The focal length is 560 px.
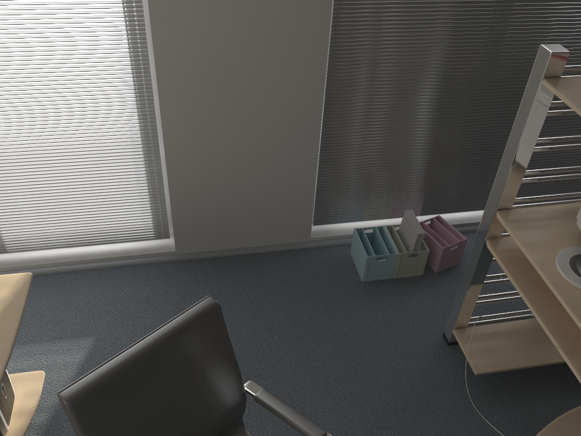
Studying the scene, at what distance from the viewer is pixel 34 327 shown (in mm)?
2844

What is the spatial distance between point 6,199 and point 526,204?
8.22 ft

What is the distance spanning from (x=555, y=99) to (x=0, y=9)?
283cm

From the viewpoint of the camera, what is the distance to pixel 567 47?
2972 mm

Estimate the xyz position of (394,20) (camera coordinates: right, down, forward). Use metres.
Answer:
(0.50, -0.95, 2.69)

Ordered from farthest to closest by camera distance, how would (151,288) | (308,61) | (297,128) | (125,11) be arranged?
(151,288), (297,128), (308,61), (125,11)

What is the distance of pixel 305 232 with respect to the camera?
11.0 ft

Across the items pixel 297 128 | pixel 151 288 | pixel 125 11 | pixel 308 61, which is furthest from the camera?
pixel 151 288

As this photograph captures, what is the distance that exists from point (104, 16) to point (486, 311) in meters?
2.41

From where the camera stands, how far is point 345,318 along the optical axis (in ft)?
9.78

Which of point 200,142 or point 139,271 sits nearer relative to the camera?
point 200,142

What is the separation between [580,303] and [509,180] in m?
0.55

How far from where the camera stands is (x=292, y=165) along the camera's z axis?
3.03m

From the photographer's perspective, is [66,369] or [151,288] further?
[151,288]

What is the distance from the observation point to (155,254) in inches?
127

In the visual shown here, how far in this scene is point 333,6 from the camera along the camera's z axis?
8.50ft

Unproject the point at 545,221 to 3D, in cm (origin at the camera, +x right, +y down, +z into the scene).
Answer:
(103, 2, 226)

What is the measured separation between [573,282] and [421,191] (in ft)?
4.93

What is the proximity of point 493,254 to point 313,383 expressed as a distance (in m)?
1.02

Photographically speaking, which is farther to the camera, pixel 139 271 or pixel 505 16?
pixel 139 271

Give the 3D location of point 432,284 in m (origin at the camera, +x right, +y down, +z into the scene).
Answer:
(0.81, 0.38, 3.21)

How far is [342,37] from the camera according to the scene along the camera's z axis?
2.69m

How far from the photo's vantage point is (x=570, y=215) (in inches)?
90.6
